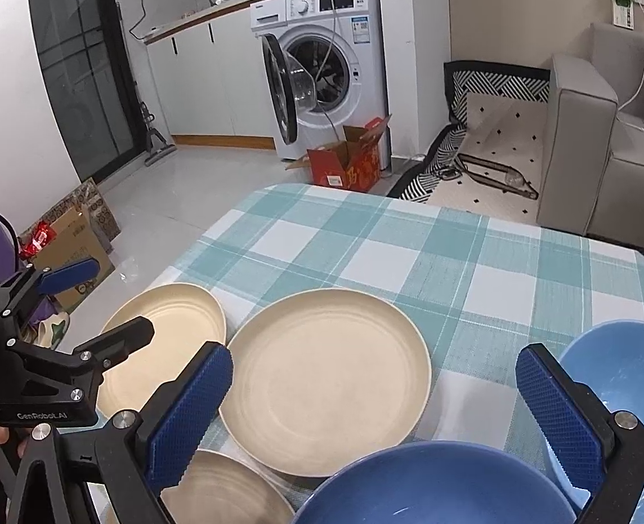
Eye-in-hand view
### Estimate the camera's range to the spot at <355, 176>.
Estimated at 129.6 centimeters.

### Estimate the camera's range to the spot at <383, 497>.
Estimated at 18.1 centimeters.

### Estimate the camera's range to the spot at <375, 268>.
Estimated at 41.9 centimeters.

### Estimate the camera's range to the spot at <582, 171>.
Estimated at 79.4 centimeters.

